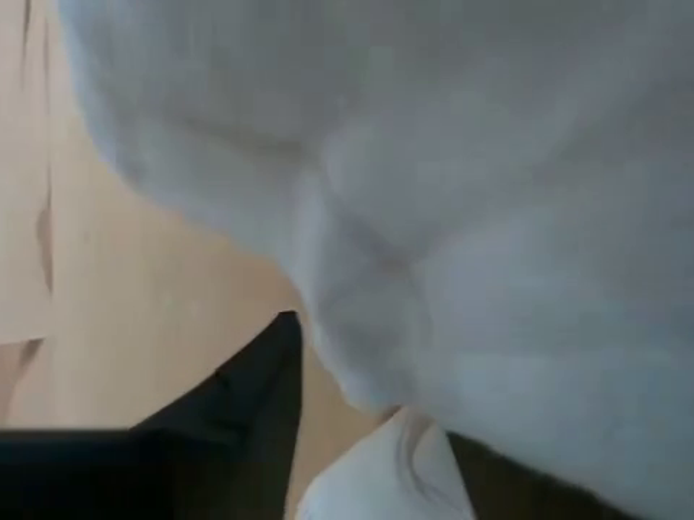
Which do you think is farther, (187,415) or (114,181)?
(114,181)

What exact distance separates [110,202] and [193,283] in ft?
0.184

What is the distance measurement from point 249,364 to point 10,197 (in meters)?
0.198

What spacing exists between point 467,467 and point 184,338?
14.7cm

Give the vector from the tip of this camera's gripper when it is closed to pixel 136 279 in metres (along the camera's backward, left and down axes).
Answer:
(-0.093, 0.099, -0.010)

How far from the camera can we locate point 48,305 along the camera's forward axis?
19.6 centimetres

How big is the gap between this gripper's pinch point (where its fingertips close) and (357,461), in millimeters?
106

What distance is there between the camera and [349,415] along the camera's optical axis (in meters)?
0.198

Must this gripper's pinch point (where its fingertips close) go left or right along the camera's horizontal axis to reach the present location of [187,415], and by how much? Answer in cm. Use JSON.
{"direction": "left", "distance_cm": 2.5}

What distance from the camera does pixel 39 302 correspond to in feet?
0.641

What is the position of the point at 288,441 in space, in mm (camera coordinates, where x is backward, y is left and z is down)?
(-88, 11, 35)

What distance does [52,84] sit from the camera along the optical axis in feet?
0.731

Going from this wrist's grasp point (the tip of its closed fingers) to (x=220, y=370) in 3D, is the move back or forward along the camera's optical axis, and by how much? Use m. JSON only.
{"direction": "back", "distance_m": 0.037}

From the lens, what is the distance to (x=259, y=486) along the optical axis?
0.208ft

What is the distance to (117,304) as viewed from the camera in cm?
19.9

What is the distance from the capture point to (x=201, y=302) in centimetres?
20.3

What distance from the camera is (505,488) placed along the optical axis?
0.072m

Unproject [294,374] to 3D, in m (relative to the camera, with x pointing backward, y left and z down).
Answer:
(-0.089, 0.010, 0.022)

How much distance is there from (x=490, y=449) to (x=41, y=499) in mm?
64

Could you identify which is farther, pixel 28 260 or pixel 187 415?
pixel 28 260

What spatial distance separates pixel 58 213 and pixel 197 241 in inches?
2.62

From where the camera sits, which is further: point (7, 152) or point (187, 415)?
point (7, 152)

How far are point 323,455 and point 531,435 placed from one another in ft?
0.476

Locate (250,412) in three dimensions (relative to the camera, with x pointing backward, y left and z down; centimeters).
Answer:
(-6.1, 1.3, 2.0)

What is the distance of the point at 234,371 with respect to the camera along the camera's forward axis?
0.237 feet
